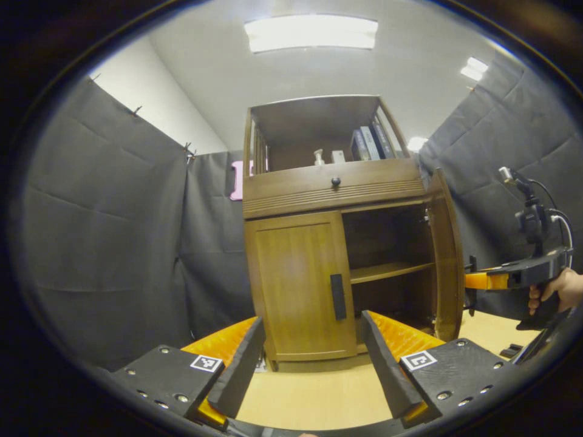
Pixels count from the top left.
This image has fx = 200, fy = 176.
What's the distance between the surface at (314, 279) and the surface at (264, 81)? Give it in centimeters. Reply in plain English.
The straight-line distance between the surface at (314, 279) and the surface at (264, 81) is 263.9cm.
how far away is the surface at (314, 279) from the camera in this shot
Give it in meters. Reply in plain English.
Seen from the camera, the surface at (314, 279) lies at a depth of 0.561m.
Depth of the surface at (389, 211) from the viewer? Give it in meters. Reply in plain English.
The depth of the surface at (389, 211) is 0.670m.
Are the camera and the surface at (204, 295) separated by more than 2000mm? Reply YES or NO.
NO
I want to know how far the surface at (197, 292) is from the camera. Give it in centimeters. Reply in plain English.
The camera sees the surface at (197, 292) at a depth of 111.6cm.
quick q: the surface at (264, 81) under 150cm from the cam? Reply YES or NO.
NO
